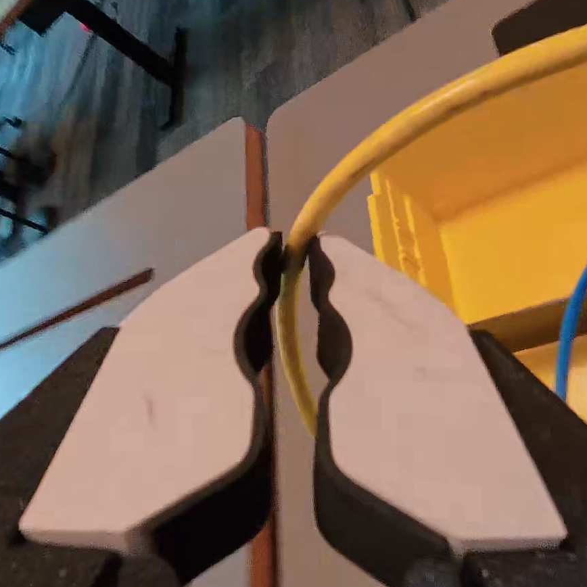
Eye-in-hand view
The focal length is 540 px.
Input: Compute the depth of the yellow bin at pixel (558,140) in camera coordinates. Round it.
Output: 38 centimetres
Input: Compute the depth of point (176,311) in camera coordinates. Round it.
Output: 10 centimetres
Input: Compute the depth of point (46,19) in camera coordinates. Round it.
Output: 176 centimetres
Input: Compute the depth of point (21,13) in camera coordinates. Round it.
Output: 174 centimetres
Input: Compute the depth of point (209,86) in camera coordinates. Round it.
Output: 218 centimetres
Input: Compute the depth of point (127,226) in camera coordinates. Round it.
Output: 74 centimetres
